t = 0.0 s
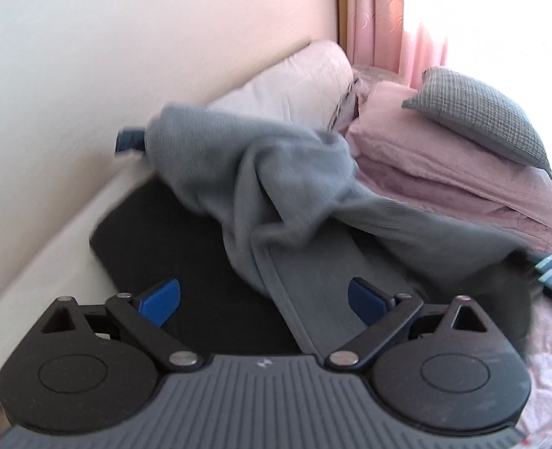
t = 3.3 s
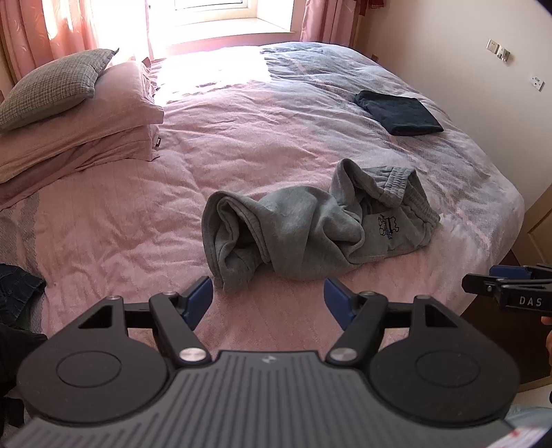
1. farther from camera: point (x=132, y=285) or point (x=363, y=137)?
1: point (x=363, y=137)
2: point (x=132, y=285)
1
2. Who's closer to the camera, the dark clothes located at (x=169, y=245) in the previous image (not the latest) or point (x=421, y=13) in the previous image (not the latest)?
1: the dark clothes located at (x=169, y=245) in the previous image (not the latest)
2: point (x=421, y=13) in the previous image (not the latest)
1
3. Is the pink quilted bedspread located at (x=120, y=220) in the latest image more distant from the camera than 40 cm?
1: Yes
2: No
1
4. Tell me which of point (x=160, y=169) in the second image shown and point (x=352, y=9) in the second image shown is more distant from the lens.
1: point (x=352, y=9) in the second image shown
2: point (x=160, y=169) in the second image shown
1
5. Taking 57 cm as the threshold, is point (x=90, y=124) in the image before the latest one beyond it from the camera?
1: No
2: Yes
1
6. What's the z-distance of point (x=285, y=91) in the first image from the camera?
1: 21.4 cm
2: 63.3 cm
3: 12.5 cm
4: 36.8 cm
2
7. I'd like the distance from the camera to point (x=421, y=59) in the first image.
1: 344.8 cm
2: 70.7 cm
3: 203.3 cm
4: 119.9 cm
4
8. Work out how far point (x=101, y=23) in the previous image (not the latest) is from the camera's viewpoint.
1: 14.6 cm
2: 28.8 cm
2
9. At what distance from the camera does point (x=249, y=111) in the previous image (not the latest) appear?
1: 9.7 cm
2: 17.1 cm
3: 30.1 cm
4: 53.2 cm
4
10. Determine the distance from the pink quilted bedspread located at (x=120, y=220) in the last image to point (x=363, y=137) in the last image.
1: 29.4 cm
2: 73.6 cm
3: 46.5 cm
2
